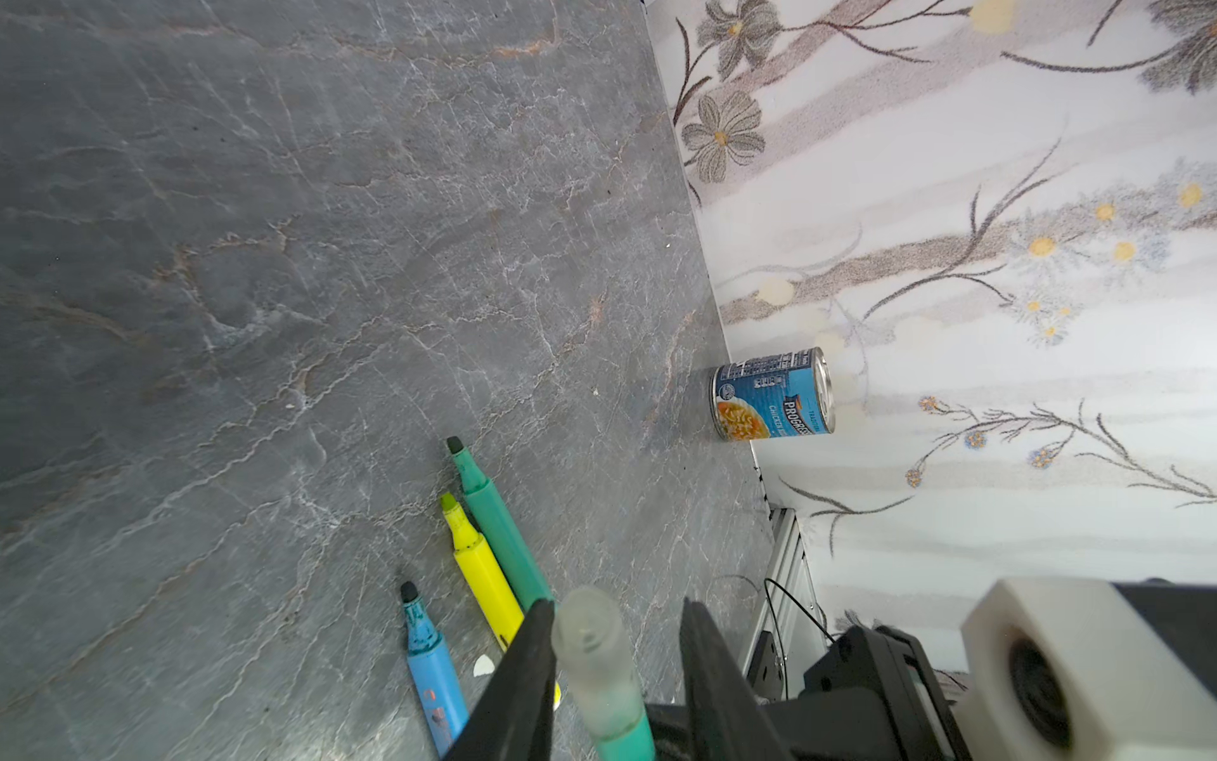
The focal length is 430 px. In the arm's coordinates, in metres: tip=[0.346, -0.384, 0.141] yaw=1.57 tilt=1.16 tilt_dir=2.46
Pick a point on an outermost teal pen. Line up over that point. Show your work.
Outermost teal pen: pixel (483, 500)
Going straight down, the gripper lands at: (345, 585)
Gap right in the picture ≈ 0.049 m
Gap up in the picture ≈ 0.030 m
Picture right, in the arm's axes = (cos(yaw), sin(yaw)) = (cos(1.57), sin(1.57)) = (0.001, 1.000)
Picture up, in the arm's axes = (-sin(yaw), cos(yaw)) = (-1.000, 0.001)
Move = gap right × picture right + gap up × picture up = 0.049 × (0.001, 1.000) + 0.030 × (-1.000, 0.001) = (-0.030, 0.049) m
New position = tip + move = (0.346, -0.384) + (-0.030, 0.049) = (0.316, -0.335) m
Distance to move = √((-0.030)² + 0.049²) = 0.057 m
Already lined up (within 0.02 m)? 0.057 ≥ 0.02, so no
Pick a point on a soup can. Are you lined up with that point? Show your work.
Soup can: pixel (771, 394)
Going straight down, the gripper lands at: (345, 585)
Gap right in the picture ≈ 0.337 m
Gap up in the picture ≈ 0.137 m
Picture right, in the arm's axes = (cos(yaw), sin(yaw)) = (cos(1.57), sin(1.57)) = (0.001, 1.000)
Picture up, in the arm's axes = (-sin(yaw), cos(yaw)) = (-1.000, 0.001)
Move = gap right × picture right + gap up × picture up = 0.337 × (0.001, 1.000) + 0.137 × (-1.000, 0.001) = (-0.137, 0.337) m
New position = tip + move = (0.346, -0.384) + (-0.137, 0.337) = (0.209, -0.047) m
Distance to move = √((-0.137)² + 0.337²) = 0.364 m
Lined up (within 0.02 m)? 0.364 ≥ 0.02, so no
